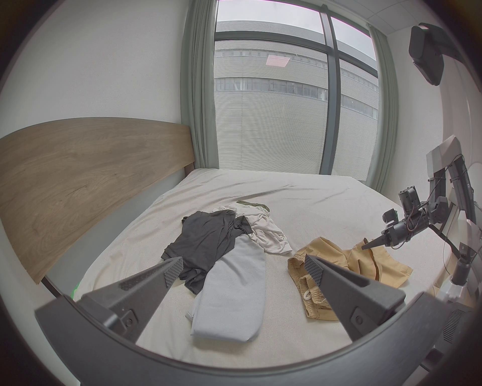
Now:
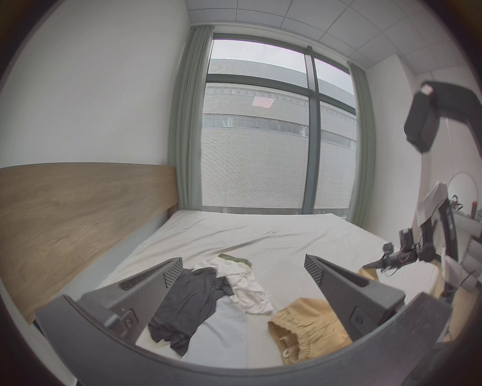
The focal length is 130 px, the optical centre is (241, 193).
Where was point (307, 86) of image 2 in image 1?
[325, 43]
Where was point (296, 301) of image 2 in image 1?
[317, 239]
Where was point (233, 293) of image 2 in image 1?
[252, 231]
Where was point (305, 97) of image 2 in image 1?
[323, 56]
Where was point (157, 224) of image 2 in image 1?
[175, 180]
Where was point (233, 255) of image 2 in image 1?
[251, 201]
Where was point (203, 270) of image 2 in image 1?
[221, 211]
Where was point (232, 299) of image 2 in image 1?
[251, 237]
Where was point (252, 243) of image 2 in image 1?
[270, 193]
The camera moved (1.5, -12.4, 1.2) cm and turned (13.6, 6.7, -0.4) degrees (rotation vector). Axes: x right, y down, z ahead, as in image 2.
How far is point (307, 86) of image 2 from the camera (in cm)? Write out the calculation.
Same point in image 1: (325, 43)
Lens distortion: too large to triangulate
Depth by eye ≈ 141.5 cm
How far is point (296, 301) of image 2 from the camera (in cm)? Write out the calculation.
Same point in image 1: (317, 239)
Lens distortion: too large to triangulate
Depth by eye ≈ 32.7 cm
